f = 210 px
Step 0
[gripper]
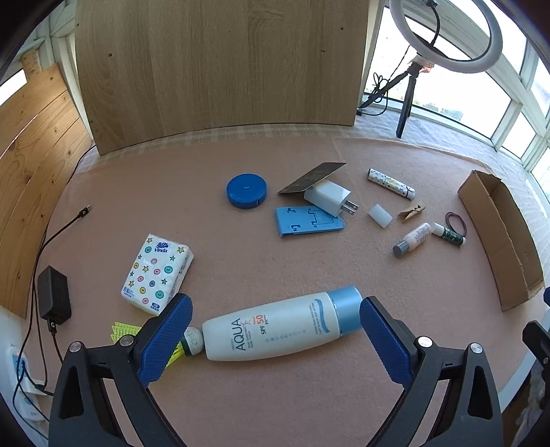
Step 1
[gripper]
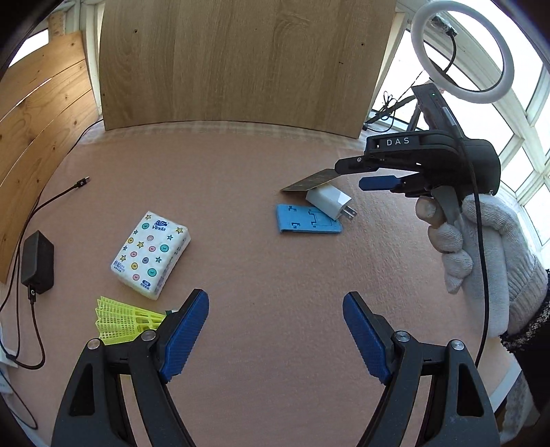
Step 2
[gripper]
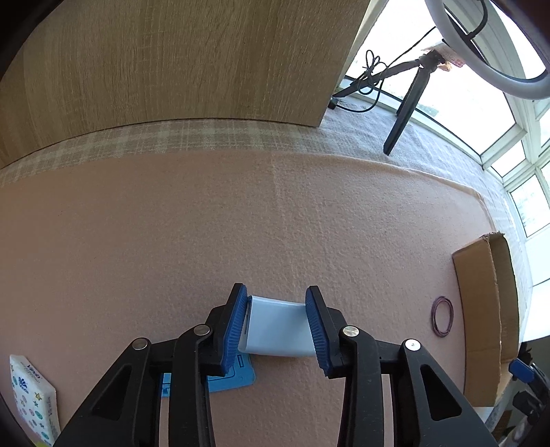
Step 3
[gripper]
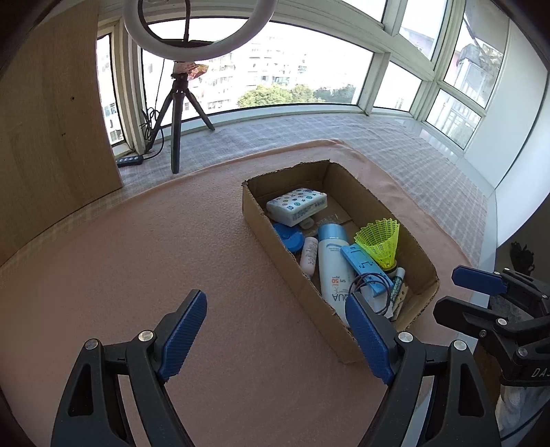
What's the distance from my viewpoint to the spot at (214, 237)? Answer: The depth is 0.283 m.
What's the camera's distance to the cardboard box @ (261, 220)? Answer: About 0.259 m.
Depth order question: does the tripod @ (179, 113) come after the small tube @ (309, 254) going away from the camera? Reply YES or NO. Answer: YES
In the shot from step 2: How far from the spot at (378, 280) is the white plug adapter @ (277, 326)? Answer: Somewhere around 0.110 m.
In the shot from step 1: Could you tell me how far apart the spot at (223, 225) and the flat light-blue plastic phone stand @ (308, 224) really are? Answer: They're about 0.094 m apart.
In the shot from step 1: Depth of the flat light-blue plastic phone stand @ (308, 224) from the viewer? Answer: Somewhere near 0.237 m.
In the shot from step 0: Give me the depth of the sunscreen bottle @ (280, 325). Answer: About 0.157 m.
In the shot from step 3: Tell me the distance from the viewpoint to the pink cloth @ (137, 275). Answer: The depth is 0.230 m.
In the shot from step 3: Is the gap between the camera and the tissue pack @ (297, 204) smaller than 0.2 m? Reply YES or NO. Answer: NO
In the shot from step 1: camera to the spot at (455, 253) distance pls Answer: Looks like 0.129 m.
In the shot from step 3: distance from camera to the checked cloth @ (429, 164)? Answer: Approximately 0.610 m.
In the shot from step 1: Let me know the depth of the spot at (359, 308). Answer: 0.092 m or so.
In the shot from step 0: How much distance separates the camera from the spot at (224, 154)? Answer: 0.302 m.
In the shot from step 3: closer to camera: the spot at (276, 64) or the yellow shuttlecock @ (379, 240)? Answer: The nearer one is the yellow shuttlecock @ (379, 240).
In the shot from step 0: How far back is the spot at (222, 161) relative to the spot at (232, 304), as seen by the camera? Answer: Approximately 0.104 m.
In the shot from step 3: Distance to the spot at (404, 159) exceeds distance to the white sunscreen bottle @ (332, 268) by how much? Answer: By about 0.318 m.
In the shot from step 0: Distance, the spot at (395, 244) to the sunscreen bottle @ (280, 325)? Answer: Looks like 0.172 m.
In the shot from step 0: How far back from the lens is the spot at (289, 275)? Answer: Somewhere near 0.208 m.
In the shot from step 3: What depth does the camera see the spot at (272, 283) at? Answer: It's 0.257 m away.
